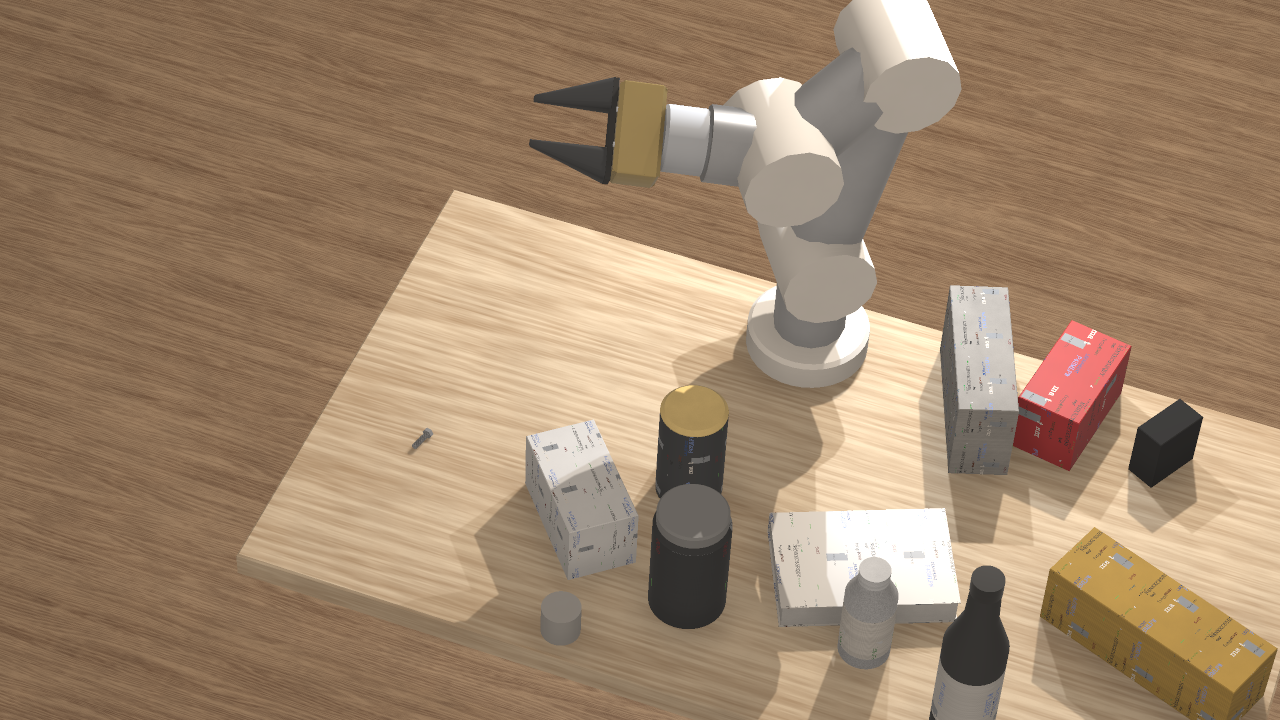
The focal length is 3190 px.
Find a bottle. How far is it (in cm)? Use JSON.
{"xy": [868, 615], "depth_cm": 294.3}
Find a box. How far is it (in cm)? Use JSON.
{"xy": [581, 499], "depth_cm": 303.6}
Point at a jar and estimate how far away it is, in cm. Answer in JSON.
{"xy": [690, 556], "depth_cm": 293.9}
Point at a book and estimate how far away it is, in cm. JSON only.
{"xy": [837, 555], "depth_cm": 305.7}
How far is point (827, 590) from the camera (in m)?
3.028
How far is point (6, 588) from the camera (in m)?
3.863
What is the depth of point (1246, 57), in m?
4.598
